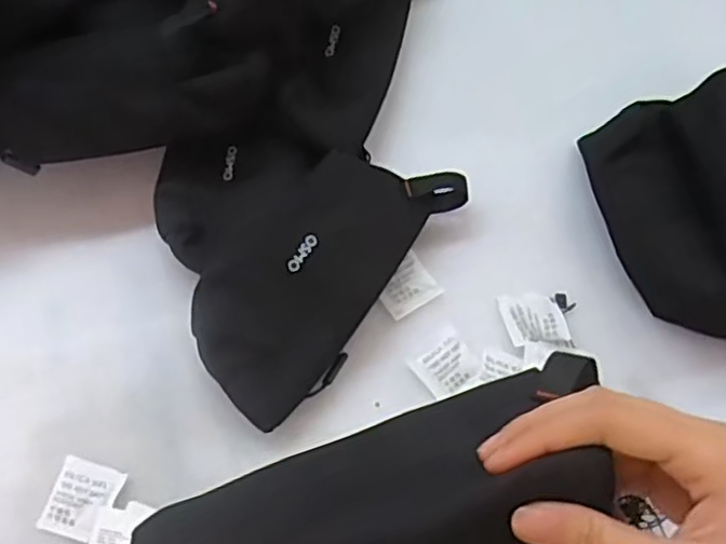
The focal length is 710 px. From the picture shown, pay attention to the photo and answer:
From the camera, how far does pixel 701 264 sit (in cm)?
47.0

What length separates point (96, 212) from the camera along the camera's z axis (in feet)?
1.610

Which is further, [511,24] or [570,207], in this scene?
[511,24]

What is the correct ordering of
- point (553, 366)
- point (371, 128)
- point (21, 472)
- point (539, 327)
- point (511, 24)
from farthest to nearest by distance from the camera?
1. point (511, 24)
2. point (371, 128)
3. point (539, 327)
4. point (21, 472)
5. point (553, 366)

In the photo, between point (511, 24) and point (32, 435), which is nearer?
point (32, 435)

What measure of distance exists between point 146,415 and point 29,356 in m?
0.086

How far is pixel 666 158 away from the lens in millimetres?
499

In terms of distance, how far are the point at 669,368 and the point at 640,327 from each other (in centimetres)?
3.1

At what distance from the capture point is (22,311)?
453 mm

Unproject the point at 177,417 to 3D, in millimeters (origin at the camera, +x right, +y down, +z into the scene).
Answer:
(-113, 89, 430)

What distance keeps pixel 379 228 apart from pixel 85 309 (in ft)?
0.655

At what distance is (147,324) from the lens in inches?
17.84

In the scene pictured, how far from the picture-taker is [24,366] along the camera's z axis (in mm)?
437

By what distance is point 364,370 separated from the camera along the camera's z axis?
1.469 feet

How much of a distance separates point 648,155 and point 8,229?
1.464ft

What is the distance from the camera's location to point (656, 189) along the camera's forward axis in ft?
1.598

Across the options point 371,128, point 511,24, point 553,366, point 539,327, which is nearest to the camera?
point 553,366

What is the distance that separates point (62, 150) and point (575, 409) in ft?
1.195

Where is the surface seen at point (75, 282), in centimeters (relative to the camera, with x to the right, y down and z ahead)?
(-19.2, 0.7, 46.5)

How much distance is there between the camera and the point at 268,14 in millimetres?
466

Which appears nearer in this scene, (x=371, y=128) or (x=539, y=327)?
(x=539, y=327)

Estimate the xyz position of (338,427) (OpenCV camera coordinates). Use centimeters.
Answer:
(-1.5, 9.5, 43.1)
